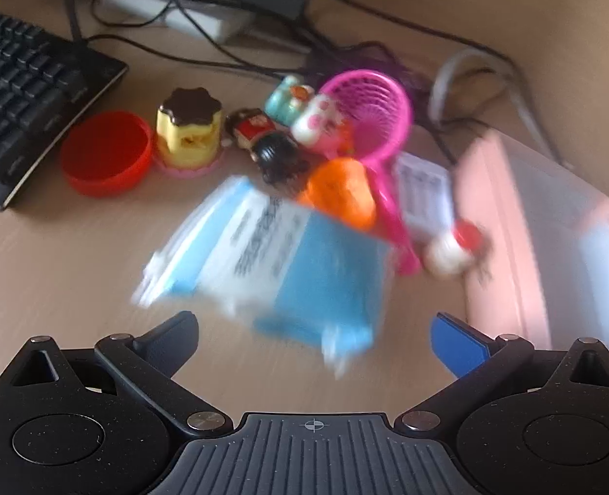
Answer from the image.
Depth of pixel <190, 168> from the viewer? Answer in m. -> Close to 0.226 m.
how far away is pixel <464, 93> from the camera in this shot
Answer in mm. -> Its depth is about 336 mm.
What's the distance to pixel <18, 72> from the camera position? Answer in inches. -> Close to 7.0 in.
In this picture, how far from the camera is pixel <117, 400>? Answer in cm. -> Looks like 6.4 cm.
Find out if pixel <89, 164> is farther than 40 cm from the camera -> Nope.
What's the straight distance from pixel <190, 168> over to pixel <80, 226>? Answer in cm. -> That's roughly 8.0 cm.
